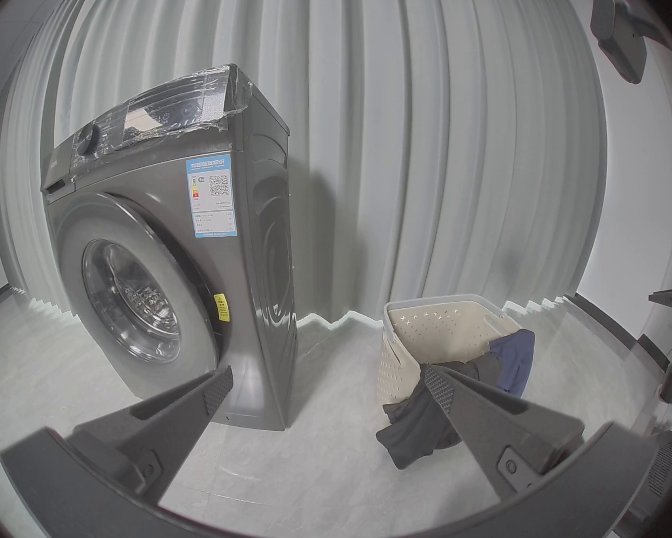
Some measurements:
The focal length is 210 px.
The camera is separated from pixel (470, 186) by 769 mm.
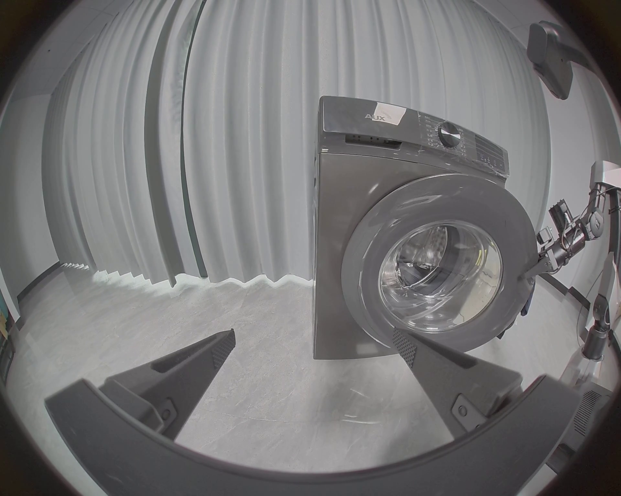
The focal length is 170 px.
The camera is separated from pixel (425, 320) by 446 mm.
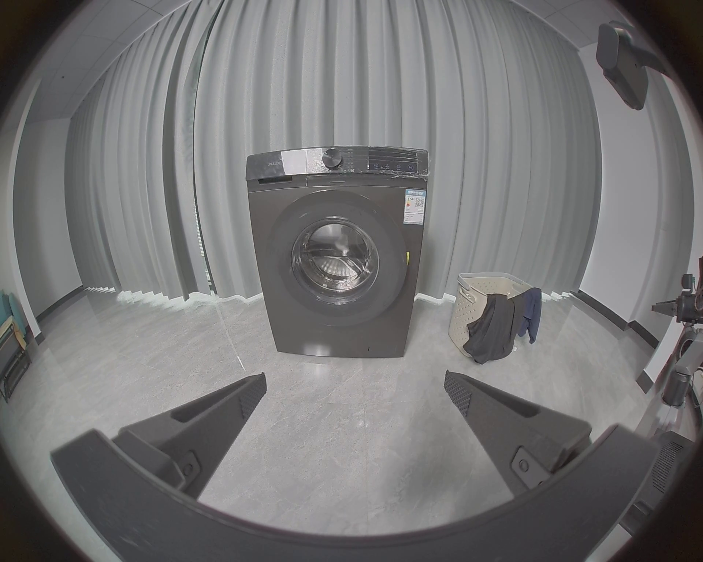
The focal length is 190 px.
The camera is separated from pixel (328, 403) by 624 mm.
